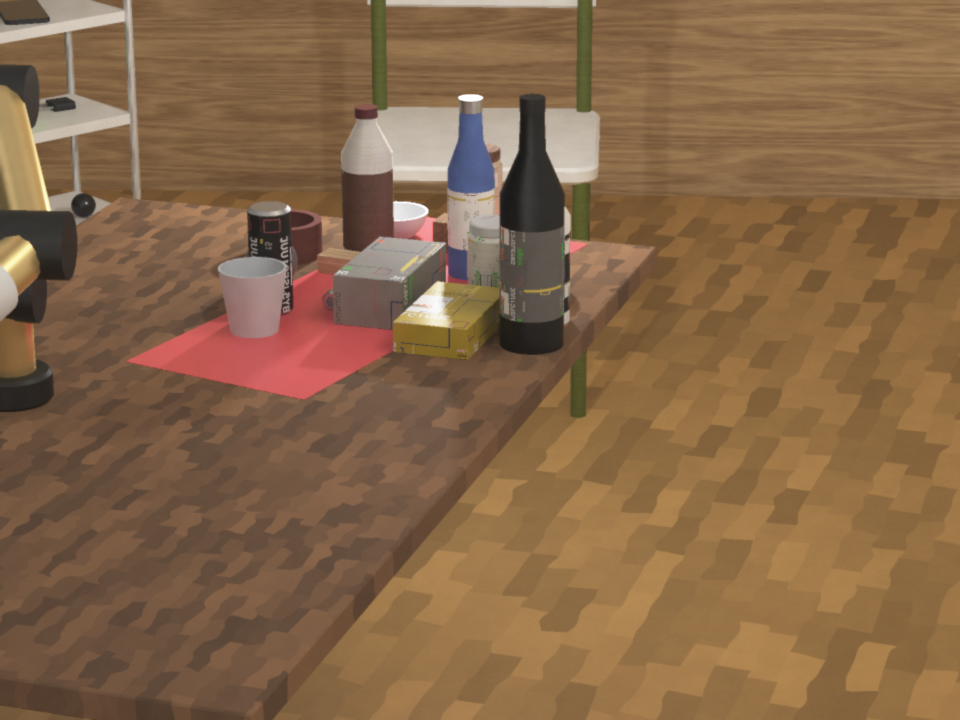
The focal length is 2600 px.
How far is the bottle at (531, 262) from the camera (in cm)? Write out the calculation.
True size ≈ 30.7 cm
Edge pixels: (531, 94), (531, 354)
Size in the image = 354 - 94 = 260 px
Distance = focal length × true size / size in the image = 2600 × 30.7 / 260 = 307.0 cm
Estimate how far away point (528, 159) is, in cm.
299.5
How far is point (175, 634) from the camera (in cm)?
235.6
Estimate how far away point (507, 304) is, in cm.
304.7
